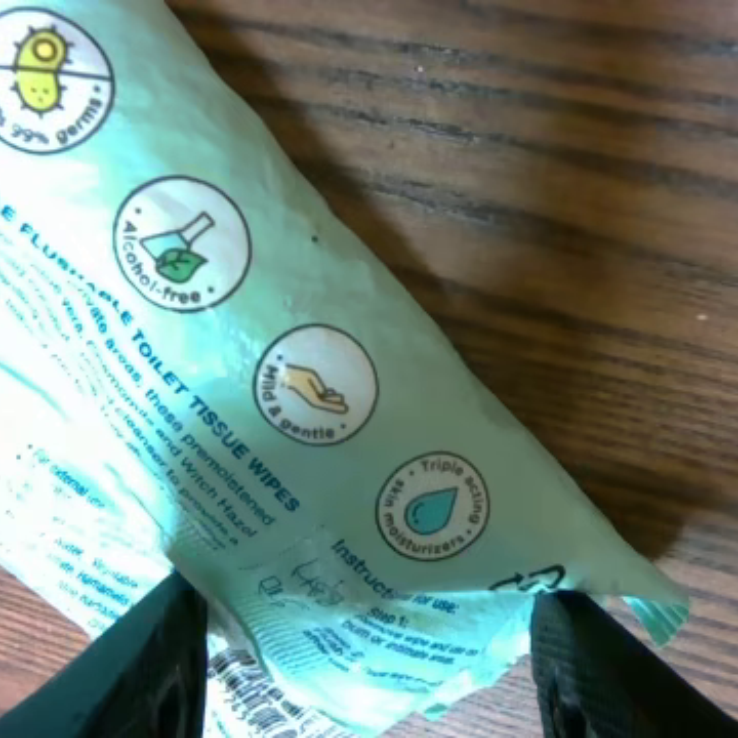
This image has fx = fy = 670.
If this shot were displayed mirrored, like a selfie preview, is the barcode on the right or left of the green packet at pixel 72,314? left
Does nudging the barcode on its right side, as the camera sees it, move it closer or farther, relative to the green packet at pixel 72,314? closer
